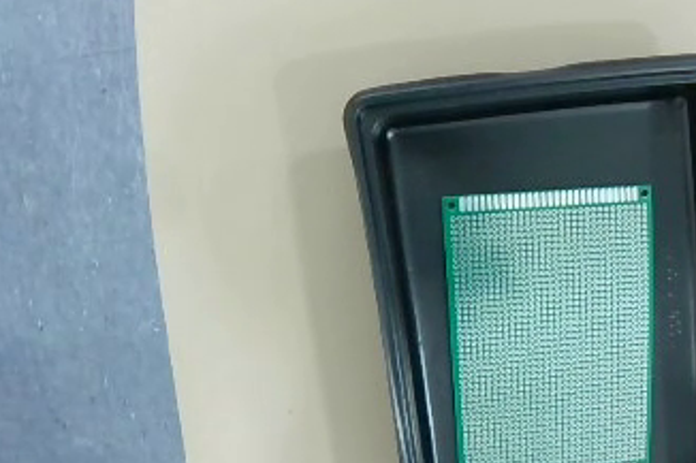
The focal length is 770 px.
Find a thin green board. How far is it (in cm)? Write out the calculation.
Pixel: (547, 265)
Edge pixels: (450, 343), (651, 332)
Apparent size = √((651 - 450)² + (343 - 332)²) = 201 px
Actual size ≈ 7.9 cm
Distance from the camera = focal length · actual size / apparent size = 770 · 7.9 / 201 = 30.3 cm
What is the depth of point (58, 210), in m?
1.12
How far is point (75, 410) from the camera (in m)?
1.21
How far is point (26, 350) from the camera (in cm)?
117.6
